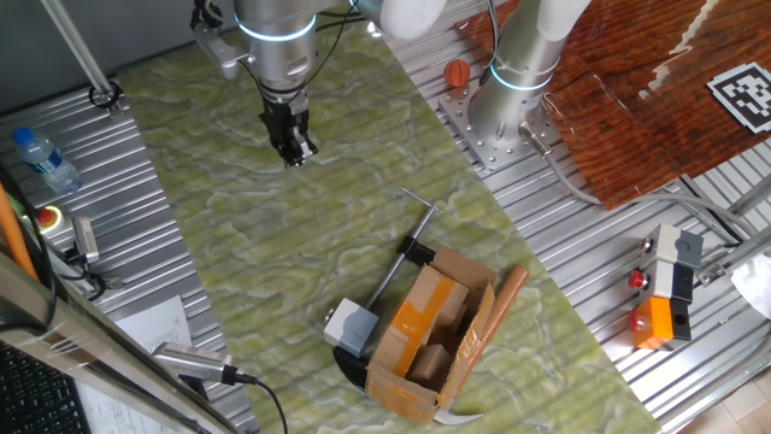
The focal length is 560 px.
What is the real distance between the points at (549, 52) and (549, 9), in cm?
12.0
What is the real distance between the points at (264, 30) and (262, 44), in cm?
2.9
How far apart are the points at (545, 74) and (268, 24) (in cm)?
58.9
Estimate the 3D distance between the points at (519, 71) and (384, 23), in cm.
46.9
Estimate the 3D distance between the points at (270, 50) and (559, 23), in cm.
50.3
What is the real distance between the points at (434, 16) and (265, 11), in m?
0.200
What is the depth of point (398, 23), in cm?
64.2
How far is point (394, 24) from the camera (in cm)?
64.3
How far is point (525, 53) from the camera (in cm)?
100.1
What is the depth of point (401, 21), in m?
0.640
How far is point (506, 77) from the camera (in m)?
1.070
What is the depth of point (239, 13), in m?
0.677
